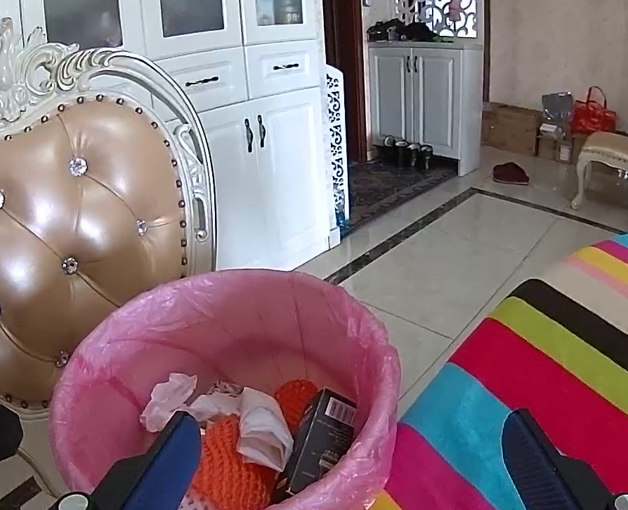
Seen from the camera, the spot at pixel (74, 360) lies at a depth of 28 centimetres.
Seen from the camera, the spot at pixel (38, 344) lies at a depth of 47 centimetres.
Seen from the camera, the spot at pixel (617, 71) lies at a depth of 283 centimetres.
